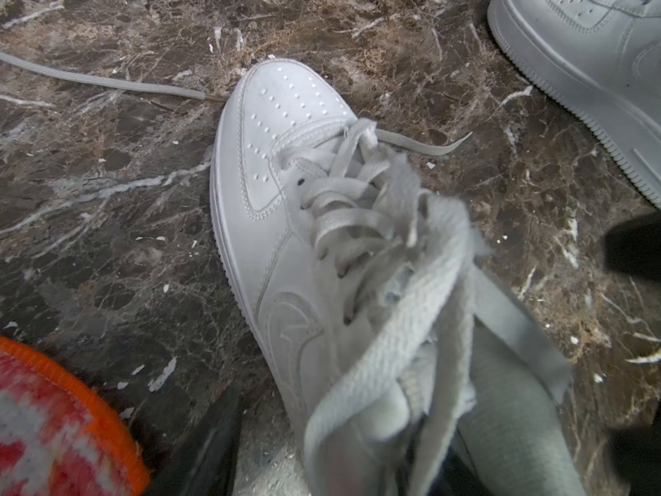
[request] What planar move lines the claw up with the shoe located at (618, 57), no forward motion?
Options: 10.4 inches right and 4.4 inches down | 10.4 inches right and 4.4 inches up | 10.4 inches left and 4.4 inches up | 10.4 inches left and 4.4 inches down
[reply] 10.4 inches right and 4.4 inches up
[request] Along the direction of approach, how far does the shoe located at (618, 57) lie ahead of the tips?
Options: 5.2 inches | 13.9 inches | 8.5 inches
[reply] 8.5 inches
